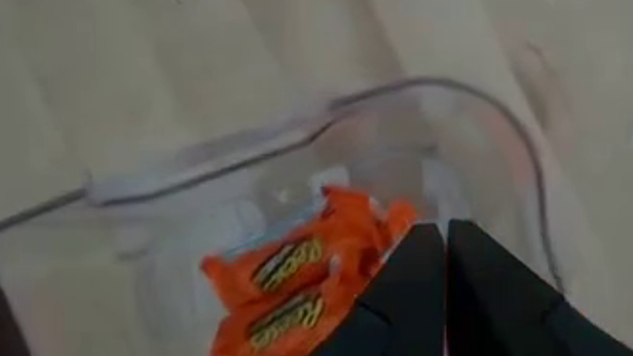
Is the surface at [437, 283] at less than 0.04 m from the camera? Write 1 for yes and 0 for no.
0

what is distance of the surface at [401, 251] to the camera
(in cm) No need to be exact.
about 9 cm

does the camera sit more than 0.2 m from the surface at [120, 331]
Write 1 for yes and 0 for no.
1

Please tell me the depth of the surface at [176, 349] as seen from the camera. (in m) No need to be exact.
about 0.28 m

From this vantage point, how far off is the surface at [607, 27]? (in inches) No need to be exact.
about 10 in

